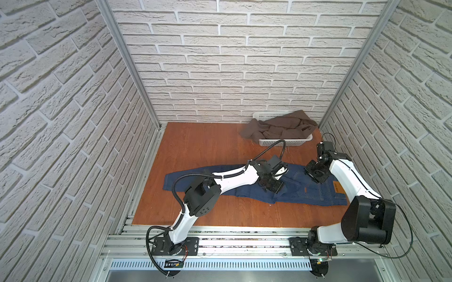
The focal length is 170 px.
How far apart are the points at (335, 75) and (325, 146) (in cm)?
53.9
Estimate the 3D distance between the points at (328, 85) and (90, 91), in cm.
120.6
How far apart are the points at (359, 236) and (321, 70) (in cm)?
86.5
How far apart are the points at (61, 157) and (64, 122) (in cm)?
11.3
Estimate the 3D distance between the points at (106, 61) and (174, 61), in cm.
30.7
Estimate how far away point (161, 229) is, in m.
0.646
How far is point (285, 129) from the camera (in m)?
1.145
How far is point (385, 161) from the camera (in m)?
0.753
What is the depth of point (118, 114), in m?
0.825
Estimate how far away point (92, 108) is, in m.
0.668
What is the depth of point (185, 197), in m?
0.550
